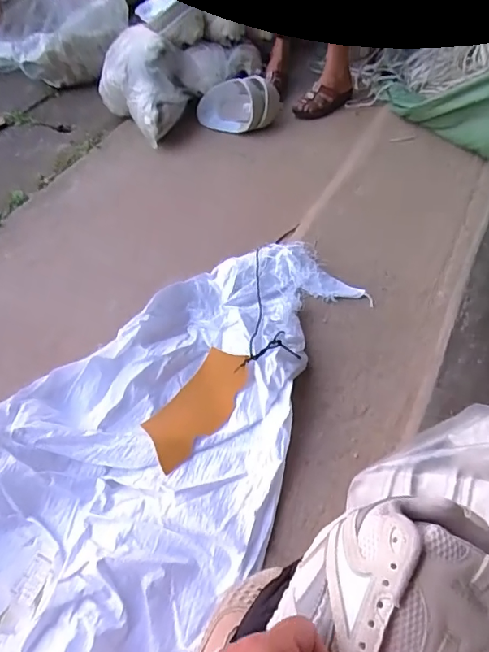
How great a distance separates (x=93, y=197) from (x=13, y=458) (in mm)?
827

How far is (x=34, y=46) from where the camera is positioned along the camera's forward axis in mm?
1819

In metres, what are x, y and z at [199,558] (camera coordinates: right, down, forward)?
(-0.067, 0.344, 0.728)

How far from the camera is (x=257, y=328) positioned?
37.19 inches

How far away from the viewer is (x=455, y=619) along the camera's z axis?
0.290m

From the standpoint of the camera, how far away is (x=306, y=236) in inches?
47.83

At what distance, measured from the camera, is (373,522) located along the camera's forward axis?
32.9cm

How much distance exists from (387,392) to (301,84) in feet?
4.279

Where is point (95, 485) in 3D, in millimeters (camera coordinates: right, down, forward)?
(-252, 270, 834)

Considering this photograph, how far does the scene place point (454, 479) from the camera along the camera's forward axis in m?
0.654

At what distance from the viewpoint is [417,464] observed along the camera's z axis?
0.687 meters

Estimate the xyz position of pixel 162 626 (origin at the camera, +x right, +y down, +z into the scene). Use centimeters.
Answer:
(-11.4, 41.7, 68.3)

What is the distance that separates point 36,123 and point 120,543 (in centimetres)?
164.2

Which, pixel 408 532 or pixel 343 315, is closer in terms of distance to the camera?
pixel 408 532

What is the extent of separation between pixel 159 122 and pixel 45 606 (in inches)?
51.15

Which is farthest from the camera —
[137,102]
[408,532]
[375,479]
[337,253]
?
[137,102]

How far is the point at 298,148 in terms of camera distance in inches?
59.28

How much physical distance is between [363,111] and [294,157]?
1.144ft

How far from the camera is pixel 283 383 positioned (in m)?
0.858

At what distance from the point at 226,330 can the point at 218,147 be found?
79.9 centimetres

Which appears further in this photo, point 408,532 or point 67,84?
point 67,84

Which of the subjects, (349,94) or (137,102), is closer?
(137,102)

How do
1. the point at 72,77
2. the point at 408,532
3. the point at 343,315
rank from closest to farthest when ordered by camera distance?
the point at 408,532 → the point at 343,315 → the point at 72,77
